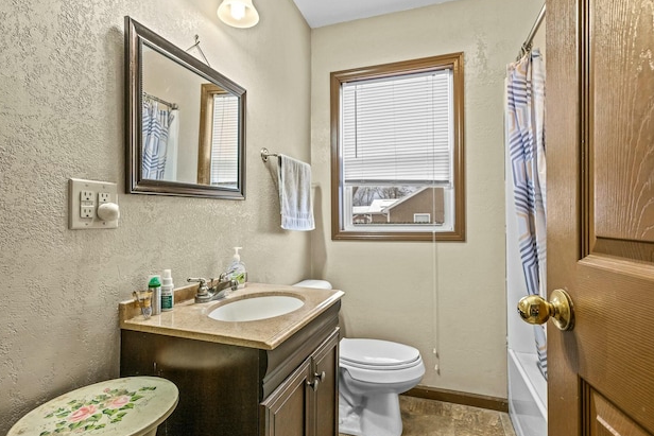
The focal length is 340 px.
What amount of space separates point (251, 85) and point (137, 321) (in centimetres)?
121

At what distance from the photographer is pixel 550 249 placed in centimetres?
69

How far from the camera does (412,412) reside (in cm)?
201

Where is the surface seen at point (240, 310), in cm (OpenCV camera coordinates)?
(-34, 37, 133)

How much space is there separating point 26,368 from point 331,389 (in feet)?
3.19

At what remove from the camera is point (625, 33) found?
0.47 m

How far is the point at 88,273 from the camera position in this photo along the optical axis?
3.03 ft

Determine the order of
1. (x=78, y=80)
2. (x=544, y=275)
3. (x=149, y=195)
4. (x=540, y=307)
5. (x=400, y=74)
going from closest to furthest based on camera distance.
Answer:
(x=540, y=307)
(x=78, y=80)
(x=149, y=195)
(x=544, y=275)
(x=400, y=74)

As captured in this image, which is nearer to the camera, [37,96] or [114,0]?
[37,96]

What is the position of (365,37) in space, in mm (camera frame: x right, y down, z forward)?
(265, -1234, 2315)

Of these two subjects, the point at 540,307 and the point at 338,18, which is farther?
the point at 338,18

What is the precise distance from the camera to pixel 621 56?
0.48 meters

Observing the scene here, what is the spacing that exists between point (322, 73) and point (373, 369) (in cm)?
195

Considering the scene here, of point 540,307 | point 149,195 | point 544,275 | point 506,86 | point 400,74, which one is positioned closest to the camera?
point 540,307

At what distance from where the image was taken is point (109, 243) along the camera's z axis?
0.98 meters

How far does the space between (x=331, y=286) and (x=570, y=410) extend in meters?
1.77

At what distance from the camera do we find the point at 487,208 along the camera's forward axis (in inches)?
81.0

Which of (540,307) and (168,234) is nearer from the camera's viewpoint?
(540,307)

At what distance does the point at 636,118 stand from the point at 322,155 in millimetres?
2022

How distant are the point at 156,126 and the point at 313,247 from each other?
1.45 metres

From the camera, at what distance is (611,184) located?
19.5 inches

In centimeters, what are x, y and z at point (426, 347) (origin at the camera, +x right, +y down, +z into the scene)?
(63, 83, 215)

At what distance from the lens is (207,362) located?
2.99ft
